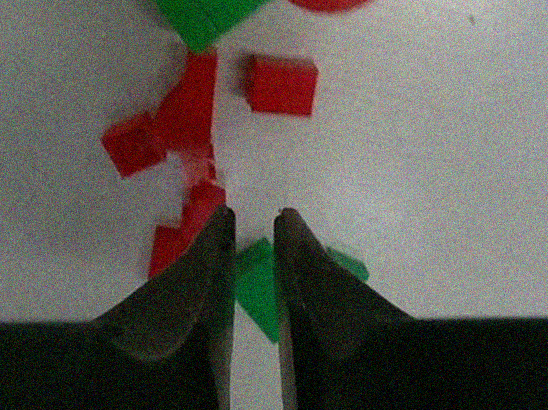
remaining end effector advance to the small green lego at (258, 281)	0.7 inches
